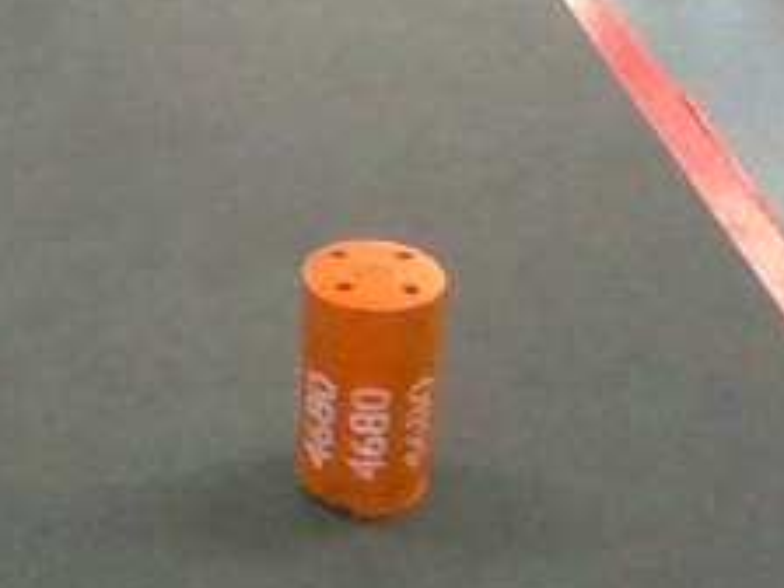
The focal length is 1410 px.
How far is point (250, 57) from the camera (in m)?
0.879
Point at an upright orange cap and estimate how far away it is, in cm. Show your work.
Location: (376, 379)
Opposite edges: (362, 519), (377, 240)
Span in pixels = sqrt((377 - 362)^2 + (519 - 240)^2) = 279 px
Real span: about 9.2 cm
Distance from the camera = focal length * real span / span in pixels = 1410 * 9.2 / 279 = 46.5 cm
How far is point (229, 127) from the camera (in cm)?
77.9
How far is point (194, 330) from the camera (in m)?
0.577
